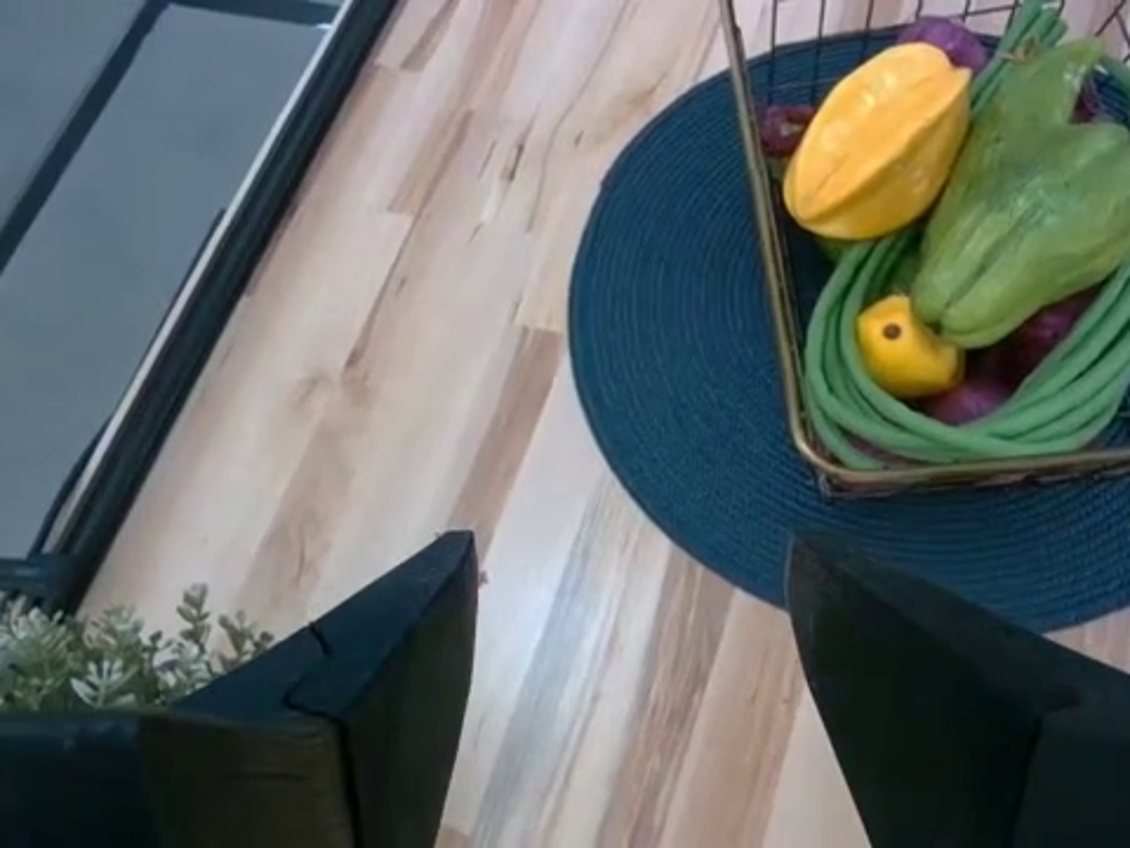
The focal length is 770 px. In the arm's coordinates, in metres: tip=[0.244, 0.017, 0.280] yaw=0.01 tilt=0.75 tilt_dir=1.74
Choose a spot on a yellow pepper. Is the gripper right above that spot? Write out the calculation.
Yellow pepper: at (881, 142)
Where the gripper would land: (668, 693)
Offset right in the picture ≈ 0.110 m
Offset up in the picture ≈ 0.228 m
Picture right, in the arm's axes = (cos(yaw), sin(yaw)) = (cos(0.01), sin(0.01)) = (1.000, 0.010)
Picture up, in the arm's axes = (-sin(yaw), cos(yaw)) = (-0.010, 1.000)
Move = offset right · picture right + offset up · picture up = 0.110 · (1.000, 0.010) + 0.228 · (-0.010, 1.000) = (0.108, 0.229) m
New position = tip + move = (0.244, 0.017) + (0.108, 0.229) = (0.352, 0.246) m
Distance to move = √(0.108² + 0.229²) = 0.253 m
Lined up (within 0.02 m)? 0.253 ≥ 0.02, so no
